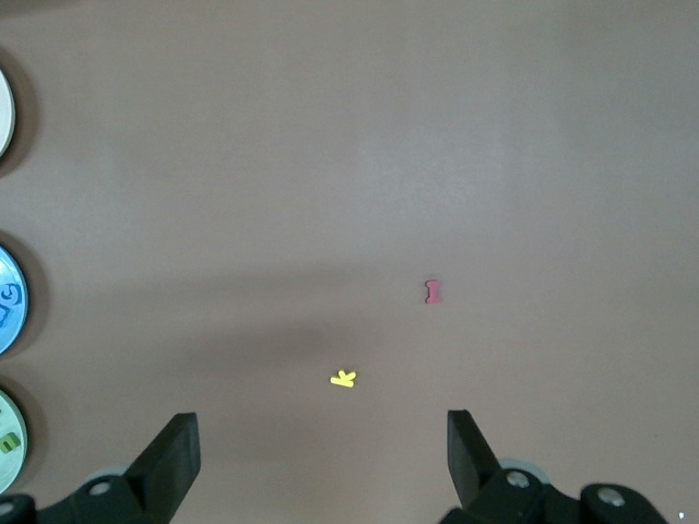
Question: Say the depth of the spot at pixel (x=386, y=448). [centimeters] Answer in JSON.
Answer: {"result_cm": 61.7}

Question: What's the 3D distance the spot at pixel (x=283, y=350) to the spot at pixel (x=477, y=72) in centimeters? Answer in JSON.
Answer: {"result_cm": 46.6}

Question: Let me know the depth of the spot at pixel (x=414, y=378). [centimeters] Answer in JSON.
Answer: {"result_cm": 60.5}

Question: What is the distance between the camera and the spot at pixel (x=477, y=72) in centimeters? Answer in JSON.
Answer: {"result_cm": 56.0}

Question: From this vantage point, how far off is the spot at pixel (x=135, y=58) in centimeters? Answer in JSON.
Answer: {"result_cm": 57.1}

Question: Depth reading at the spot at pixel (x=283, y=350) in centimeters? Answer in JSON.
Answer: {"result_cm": 60.6}

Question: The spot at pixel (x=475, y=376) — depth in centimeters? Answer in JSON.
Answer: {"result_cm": 60.2}

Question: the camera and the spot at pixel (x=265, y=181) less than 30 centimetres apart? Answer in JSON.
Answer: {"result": false}

